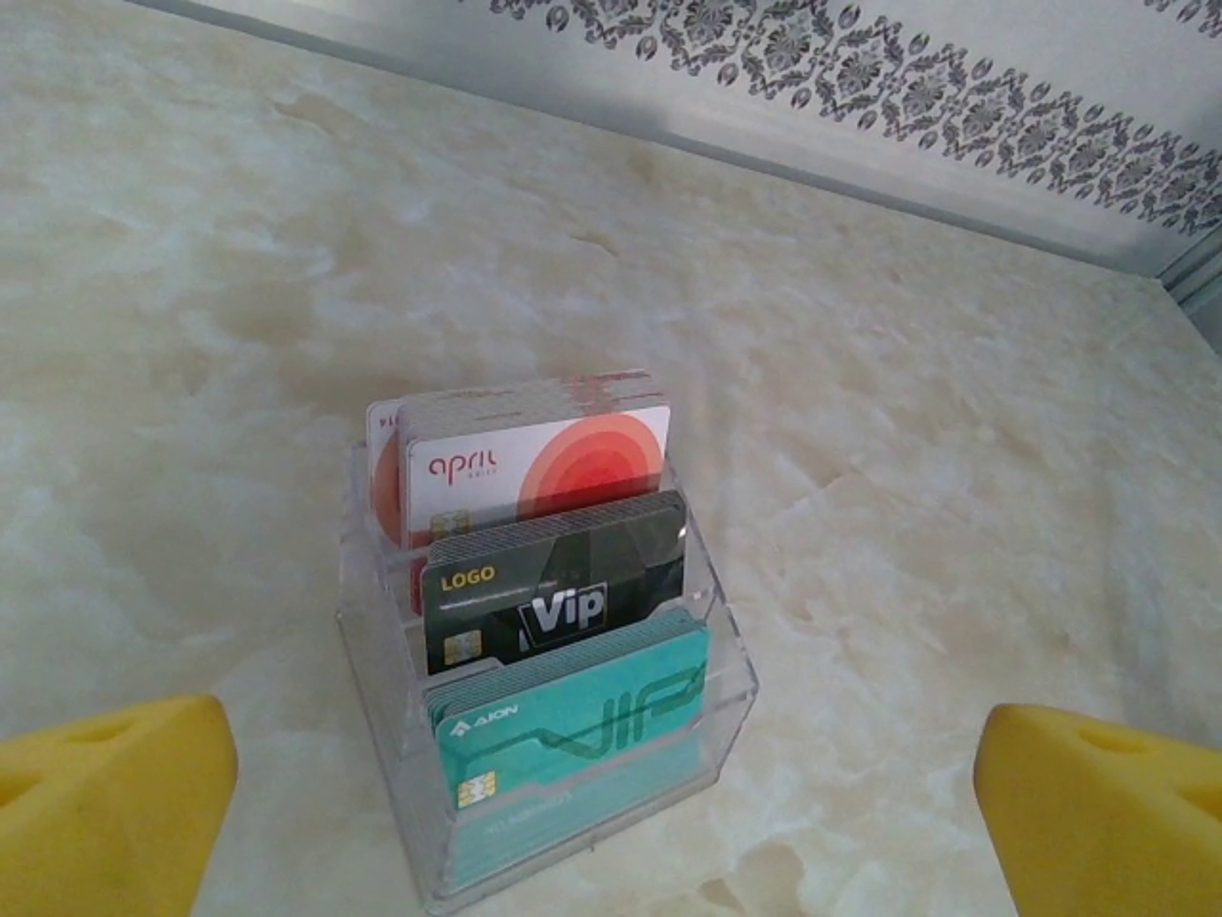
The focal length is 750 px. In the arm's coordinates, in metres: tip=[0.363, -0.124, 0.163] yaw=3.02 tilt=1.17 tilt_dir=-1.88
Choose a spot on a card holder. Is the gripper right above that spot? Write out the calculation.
Card holder: at (655, 746)
Going straight down, the gripper lands at: (383, 910)
Gap right in the image ≈ 0.069 m
Gap up in the image ≈ 0.045 m
Image right, in the arm's axes = (cos(yaw), sin(yaw)) = (cos(3.02), sin(3.02)) = (-0.993, 0.121)
Image up, in the arm's axes = (-sin(yaw), cos(yaw)) = (-0.121, -0.993)
Move = gap right × image right + gap up × image up = 0.069 × (-0.993, 0.121) + 0.045 × (-0.121, -0.993) = (-0.074, -0.036) m
New position = tip + move = (0.363, -0.124) + (-0.074, -0.036) = (0.289, -0.160) m
Length of the move = √((-0.074)² + (-0.036)²) = 0.082 m
Lined up (within 0.02 m)? 0.082 ≥ 0.02, so no
